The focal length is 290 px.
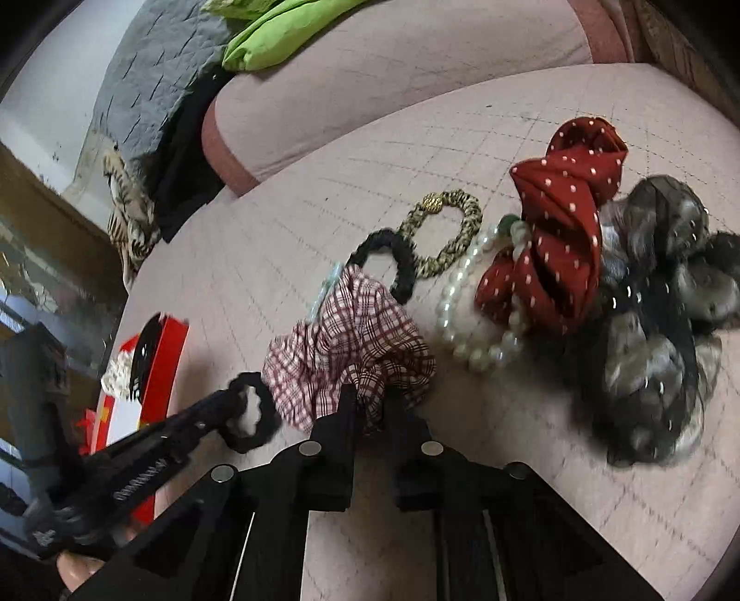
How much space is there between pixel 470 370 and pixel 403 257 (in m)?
0.071

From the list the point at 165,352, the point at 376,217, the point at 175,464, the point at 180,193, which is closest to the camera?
the point at 175,464

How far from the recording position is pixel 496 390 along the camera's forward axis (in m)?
0.110

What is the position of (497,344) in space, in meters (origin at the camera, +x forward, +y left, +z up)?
(0.117, -0.059, -0.011)

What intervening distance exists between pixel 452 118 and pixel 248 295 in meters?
0.263

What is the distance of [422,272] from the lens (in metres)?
0.153

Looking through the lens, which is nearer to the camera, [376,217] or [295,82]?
[376,217]

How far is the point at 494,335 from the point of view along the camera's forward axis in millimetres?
121

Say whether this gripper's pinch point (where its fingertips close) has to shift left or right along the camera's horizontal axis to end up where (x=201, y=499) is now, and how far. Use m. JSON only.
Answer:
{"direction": "left", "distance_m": 0.042}

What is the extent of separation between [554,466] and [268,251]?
277mm

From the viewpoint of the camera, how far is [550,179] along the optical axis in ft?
0.211

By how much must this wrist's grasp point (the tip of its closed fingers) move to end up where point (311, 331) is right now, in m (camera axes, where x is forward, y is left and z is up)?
(0.004, 0.027, 0.031)

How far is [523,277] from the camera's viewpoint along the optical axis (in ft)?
0.271

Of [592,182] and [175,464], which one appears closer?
[592,182]

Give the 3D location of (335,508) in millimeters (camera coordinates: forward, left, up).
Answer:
(65, 8, -51)

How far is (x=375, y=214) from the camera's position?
20.3 centimetres

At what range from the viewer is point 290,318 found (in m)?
0.198

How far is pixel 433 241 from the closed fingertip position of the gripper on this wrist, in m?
0.098

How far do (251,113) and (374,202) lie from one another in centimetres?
34.0

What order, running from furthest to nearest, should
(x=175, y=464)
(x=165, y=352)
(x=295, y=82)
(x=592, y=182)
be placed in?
(x=295, y=82) → (x=165, y=352) → (x=175, y=464) → (x=592, y=182)

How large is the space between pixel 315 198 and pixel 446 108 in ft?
0.581

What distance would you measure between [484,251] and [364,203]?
0.374 feet

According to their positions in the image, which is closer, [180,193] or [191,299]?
[191,299]

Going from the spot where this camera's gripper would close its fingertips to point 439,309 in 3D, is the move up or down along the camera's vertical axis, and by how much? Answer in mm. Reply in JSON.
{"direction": "up", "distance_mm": 41}

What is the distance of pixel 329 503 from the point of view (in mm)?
64

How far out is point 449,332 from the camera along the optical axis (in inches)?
5.26

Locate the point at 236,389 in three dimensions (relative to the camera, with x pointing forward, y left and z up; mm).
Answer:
(177, 88, -48)
